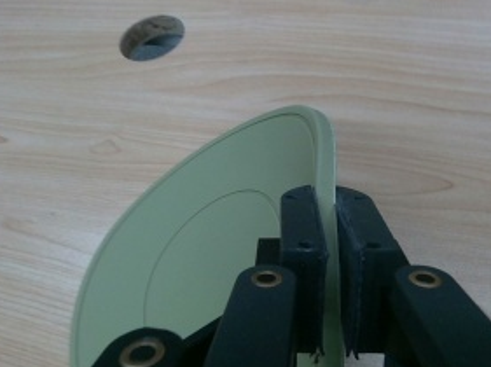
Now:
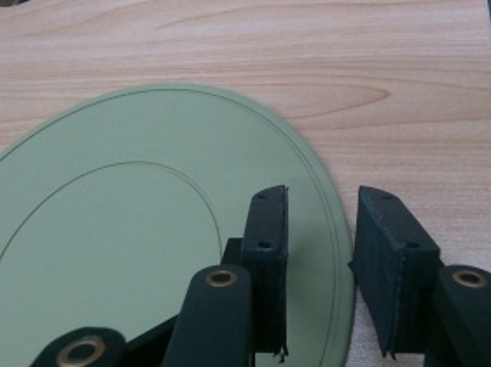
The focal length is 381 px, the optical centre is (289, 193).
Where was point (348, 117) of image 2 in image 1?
[423, 200]
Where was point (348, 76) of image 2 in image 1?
[423, 166]
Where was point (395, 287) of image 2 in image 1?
on the gripper
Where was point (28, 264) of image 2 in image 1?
[184, 284]
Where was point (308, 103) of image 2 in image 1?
[392, 184]
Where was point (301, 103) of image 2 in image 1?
[387, 183]
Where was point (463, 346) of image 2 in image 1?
on the gripper
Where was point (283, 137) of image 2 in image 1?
hidden
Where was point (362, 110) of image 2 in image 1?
[433, 195]
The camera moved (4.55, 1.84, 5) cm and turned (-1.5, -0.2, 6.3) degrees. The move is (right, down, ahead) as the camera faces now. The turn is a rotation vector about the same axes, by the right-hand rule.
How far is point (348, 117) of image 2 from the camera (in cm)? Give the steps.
In image 1: (423, 200)
Lens distortion: small
Corrected for the turn = (423, 200) rotated by (1.5, 0.2, -6.3) degrees = (424, 175)
Parallax in x = 424 − 348 = 76 px
Pixels from centre = 424 − 289 = 135 px
Depth = (focal length × move right − pixels from centre × move ahead) / parallax = (381 × 4.55 − 135 × 5) / 76 = (1733.55 − 675) / 76 = 1058.55 / 76 = 13.9 cm
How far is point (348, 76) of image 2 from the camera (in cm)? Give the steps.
In image 1: (423, 166)
Lens distortion: small
Corrected for the turn = (423, 166) rotated by (1.5, 0.2, -6.3) degrees = (421, 141)
Parallax in x = 421 − 348 = 73 px
Pixels from centre = 421 − 289 = 132 px
Depth = (focal length × move right − pixels from centre × move ahead) / parallax = (381 × 4.55 − 132 × 5) / 73 = (1733.55 − 660) / 73 = 1073.55 / 73 = 14.7 cm
